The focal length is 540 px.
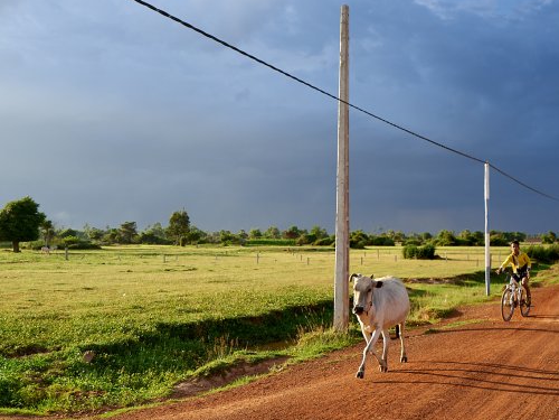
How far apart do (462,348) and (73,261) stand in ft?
187

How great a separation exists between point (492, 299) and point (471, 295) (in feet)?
13.7

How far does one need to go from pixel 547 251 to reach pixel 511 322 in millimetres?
61294

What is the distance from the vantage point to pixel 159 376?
13.5 meters

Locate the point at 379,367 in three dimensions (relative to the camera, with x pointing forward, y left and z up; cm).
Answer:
(1082, -206, -324)

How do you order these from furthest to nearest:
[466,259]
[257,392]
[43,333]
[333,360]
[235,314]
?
[466,259] → [235,314] → [43,333] → [333,360] → [257,392]

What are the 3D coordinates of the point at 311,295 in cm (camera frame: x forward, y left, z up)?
(2760, -167, -441)

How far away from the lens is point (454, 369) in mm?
10346

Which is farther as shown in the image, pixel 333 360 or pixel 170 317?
pixel 170 317

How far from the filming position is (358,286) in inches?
397

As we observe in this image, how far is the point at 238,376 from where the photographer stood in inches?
509

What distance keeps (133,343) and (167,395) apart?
16.9 ft

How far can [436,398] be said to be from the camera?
8396mm

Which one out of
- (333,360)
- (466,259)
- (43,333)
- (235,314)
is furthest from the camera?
(466,259)

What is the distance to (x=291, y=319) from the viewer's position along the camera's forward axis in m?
22.5

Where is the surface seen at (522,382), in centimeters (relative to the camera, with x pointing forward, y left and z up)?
(925, -432, -307)

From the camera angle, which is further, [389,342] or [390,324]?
[389,342]

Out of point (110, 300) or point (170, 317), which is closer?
point (170, 317)

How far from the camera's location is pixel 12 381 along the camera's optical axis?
12.4m

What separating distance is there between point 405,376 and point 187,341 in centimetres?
938

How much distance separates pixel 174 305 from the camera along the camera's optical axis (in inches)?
909

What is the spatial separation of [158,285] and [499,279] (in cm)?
2788

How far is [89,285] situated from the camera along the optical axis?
109ft
